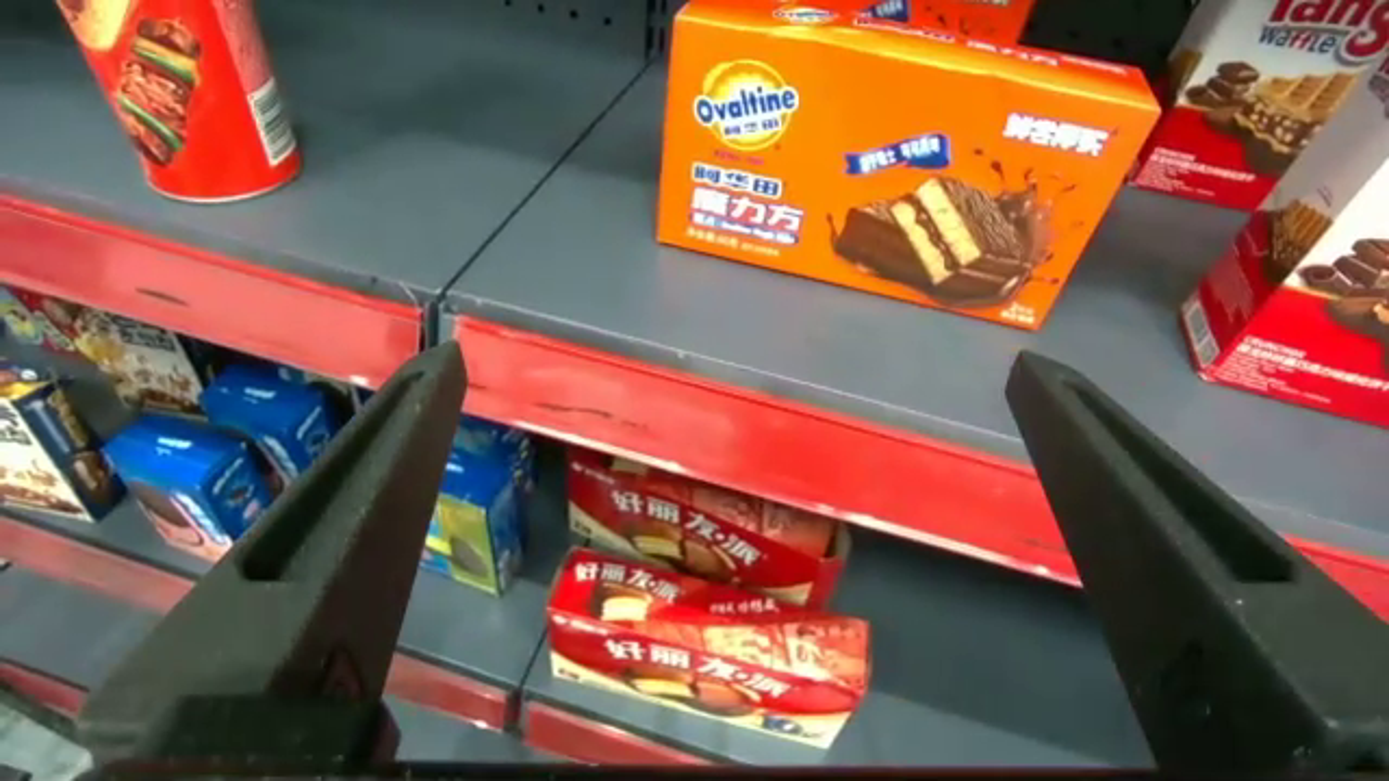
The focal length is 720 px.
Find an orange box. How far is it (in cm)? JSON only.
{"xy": [901, 152], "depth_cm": 28.3}
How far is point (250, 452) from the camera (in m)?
0.596
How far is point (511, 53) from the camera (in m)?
0.488
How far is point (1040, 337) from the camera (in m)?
0.325
